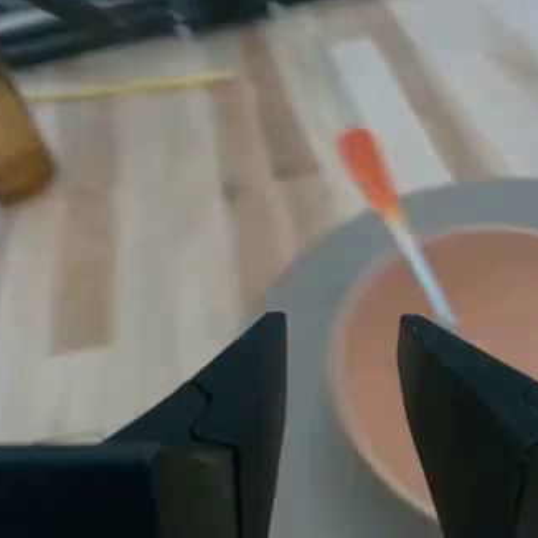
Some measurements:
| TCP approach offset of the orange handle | 27.3 centimeters |
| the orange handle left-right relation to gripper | right |
